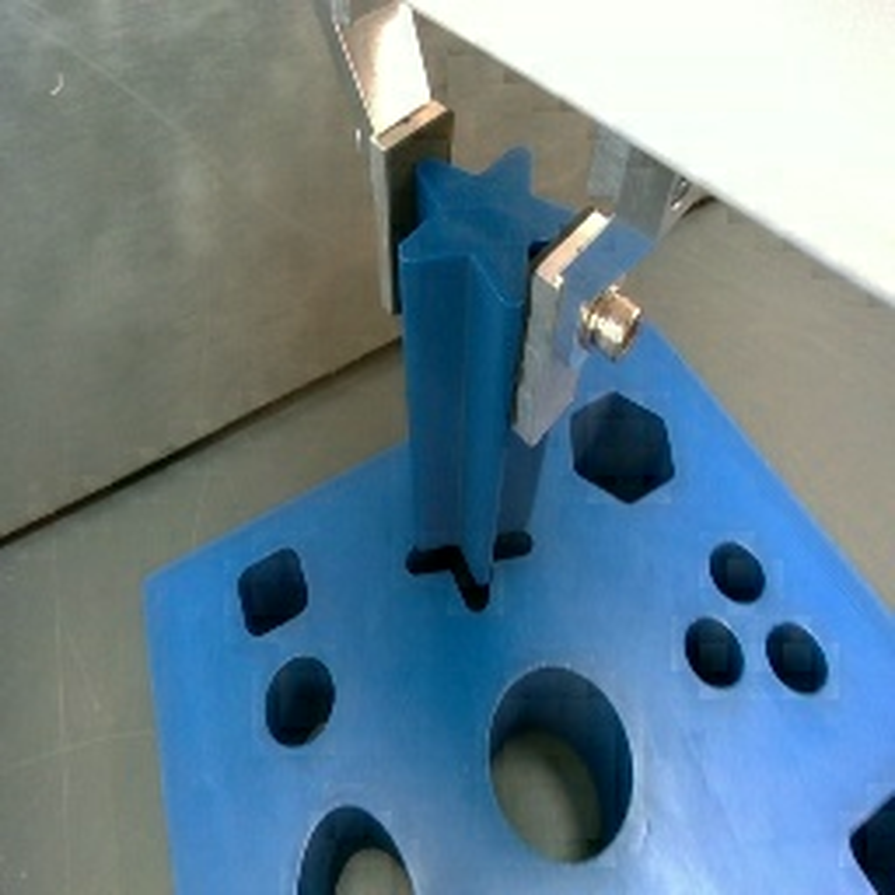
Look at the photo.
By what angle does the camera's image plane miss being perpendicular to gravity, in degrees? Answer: 39
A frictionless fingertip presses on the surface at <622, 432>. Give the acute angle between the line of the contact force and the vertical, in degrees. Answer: 87
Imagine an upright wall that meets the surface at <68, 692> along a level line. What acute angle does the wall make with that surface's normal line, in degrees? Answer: 0
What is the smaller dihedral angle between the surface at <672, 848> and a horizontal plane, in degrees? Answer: 1
